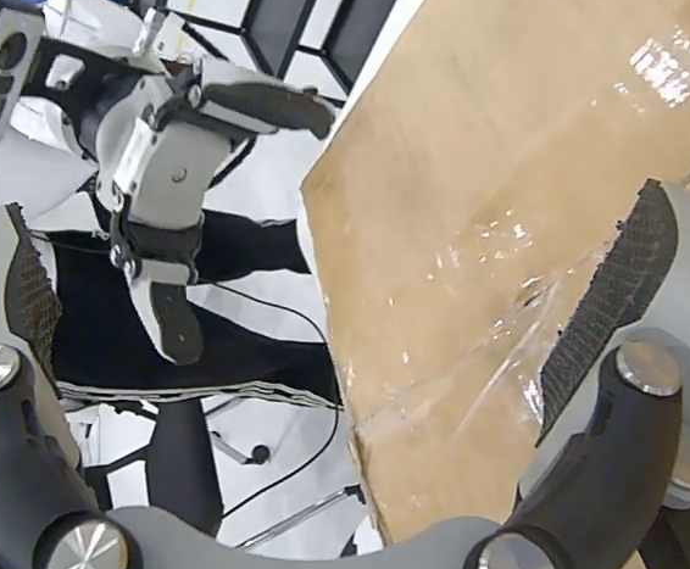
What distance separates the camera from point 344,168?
0.794 feet

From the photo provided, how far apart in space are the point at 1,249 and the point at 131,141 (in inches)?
7.18

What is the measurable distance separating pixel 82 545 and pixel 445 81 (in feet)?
0.54

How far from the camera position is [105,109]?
292 mm

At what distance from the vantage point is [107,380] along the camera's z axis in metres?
0.94

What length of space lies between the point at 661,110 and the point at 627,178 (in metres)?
0.02

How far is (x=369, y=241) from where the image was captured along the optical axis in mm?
222

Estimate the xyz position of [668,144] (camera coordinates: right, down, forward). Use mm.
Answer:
(68, -29, 122)

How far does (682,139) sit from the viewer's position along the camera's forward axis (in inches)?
4.69

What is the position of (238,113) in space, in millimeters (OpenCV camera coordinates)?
(-50, -74, 248)

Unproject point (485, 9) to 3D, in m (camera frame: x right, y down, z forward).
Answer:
(0.042, -0.084, 0.170)

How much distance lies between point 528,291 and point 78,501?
11.8 cm

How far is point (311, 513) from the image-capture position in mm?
1784

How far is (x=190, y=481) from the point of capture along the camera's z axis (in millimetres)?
1248

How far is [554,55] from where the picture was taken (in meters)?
0.15

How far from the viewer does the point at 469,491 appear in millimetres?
173

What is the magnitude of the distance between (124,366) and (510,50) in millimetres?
918

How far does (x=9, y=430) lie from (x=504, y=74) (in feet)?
0.48
